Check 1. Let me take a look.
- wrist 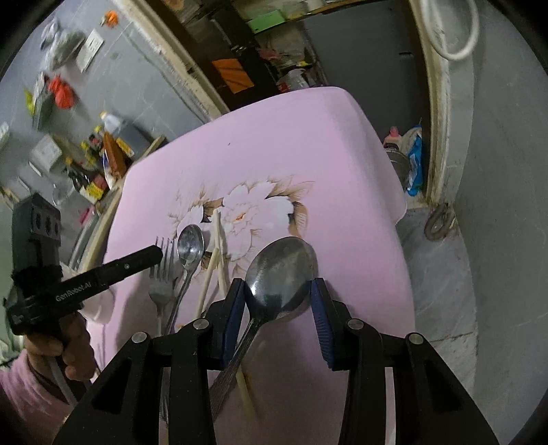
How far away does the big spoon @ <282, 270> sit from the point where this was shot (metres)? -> 0.123 m
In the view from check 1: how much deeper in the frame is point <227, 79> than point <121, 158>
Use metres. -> 0.492 m
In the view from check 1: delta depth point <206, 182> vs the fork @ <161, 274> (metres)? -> 0.079 m
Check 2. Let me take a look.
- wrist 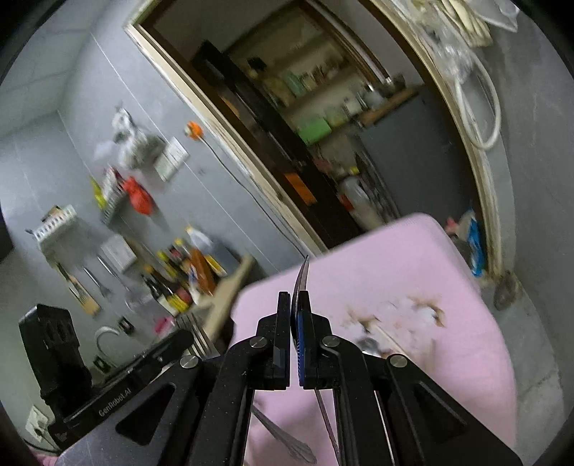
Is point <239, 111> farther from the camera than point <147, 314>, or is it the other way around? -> point <239, 111>
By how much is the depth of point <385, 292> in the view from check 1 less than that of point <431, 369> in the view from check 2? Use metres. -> 0.075 m
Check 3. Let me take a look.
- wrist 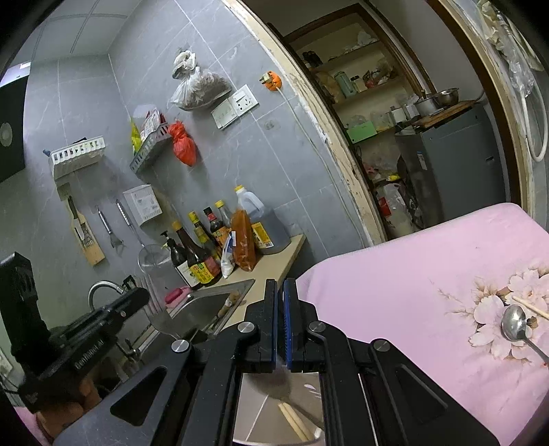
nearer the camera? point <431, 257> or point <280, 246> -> point <431, 257>
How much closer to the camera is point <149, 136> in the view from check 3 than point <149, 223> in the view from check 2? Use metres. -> 0.266 m
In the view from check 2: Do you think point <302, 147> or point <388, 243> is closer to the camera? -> point <388, 243>
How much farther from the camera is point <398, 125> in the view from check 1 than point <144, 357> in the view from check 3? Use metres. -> 0.363 m
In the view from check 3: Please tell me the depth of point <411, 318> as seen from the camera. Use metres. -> 0.231 m
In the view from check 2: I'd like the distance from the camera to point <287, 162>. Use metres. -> 1.465 m
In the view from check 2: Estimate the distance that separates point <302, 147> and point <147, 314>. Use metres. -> 1.430 m
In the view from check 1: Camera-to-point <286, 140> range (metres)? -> 0.226 m
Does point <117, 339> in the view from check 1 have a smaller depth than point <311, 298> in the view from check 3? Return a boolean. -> true
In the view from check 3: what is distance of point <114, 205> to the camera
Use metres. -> 0.680 m
